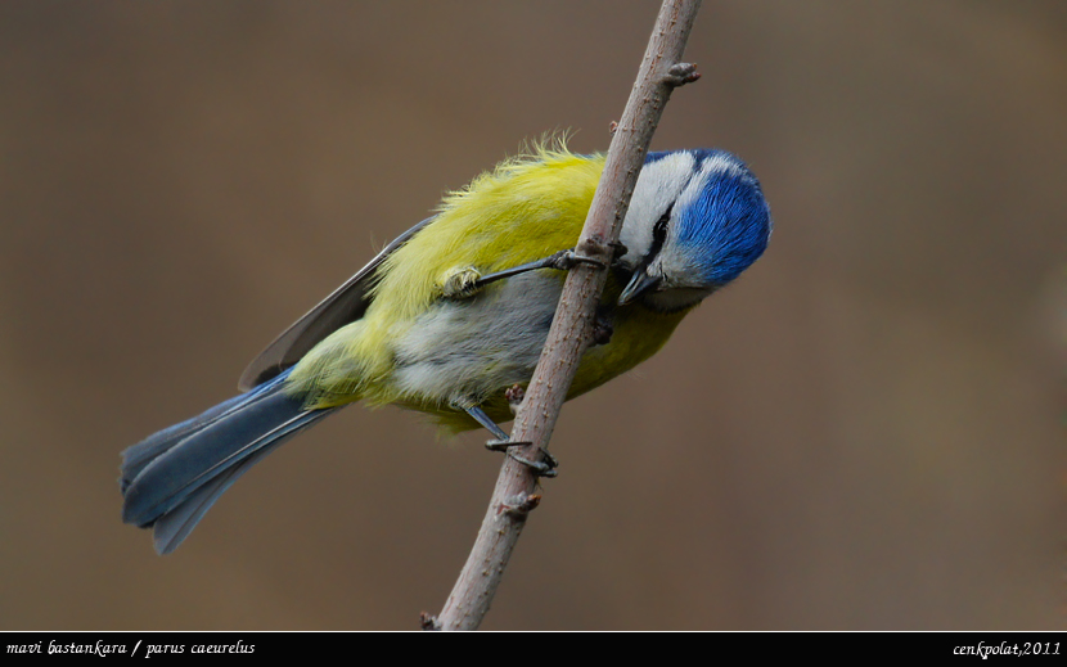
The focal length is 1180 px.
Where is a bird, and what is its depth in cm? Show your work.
Position in the image: (469, 316)
Edges: (120, 486), (752, 177)
Apparent size = √((752 − 120)² + (486 − 177)²) = 703 px
Real size ≈ 11.1 cm
Distance = focal length × real size / apparent size = 1180 × 11.1 / 703 = 18.6 cm
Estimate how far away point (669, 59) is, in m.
0.148
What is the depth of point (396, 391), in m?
0.193
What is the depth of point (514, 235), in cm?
18.0
